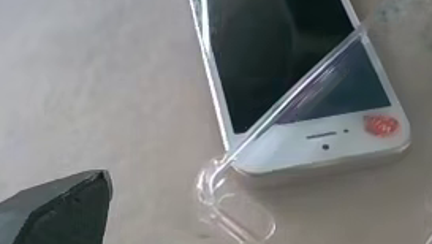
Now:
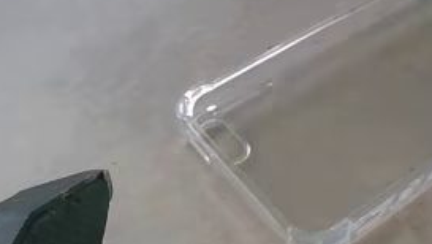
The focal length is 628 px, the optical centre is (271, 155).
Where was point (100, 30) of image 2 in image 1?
[75, 16]
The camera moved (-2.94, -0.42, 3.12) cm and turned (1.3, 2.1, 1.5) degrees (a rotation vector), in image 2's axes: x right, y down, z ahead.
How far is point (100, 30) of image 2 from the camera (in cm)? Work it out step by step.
Same point in image 1: (75, 16)
Lens distortion: small
Corrected for the turn = (75, 16) rotated by (-1.3, -2.1, -1.5) degrees = (47, 35)
Disparity in x = 47 - 100 = -53 px
Pixels from centre = 47 - 271 = -224 px
Depth = (focal length * move right - pixels from centre * move ahead) / disparity = (628 * (-2.94) - (-224) * 3.12) / (-53) = (-1846.32 - (-698.88)) / (-53) = -1147.44 / (-53) = 21.6 cm
